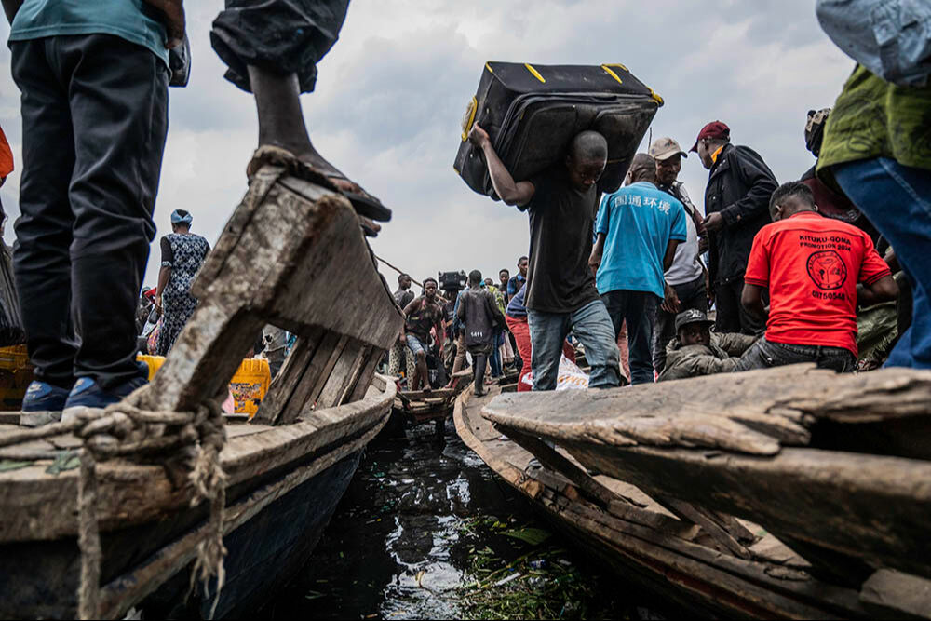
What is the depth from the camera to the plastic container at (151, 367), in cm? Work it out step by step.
Opposite edges: (136, 357), (165, 357)
Physical size parallel to the image plane ≈ 11.7 cm
Size in the image = 165 - 136 = 29 px
Focal length ≈ 530 px
Distance = focal length · physical size / size in the image = 530 · 11.7 / 29 = 213.8 cm
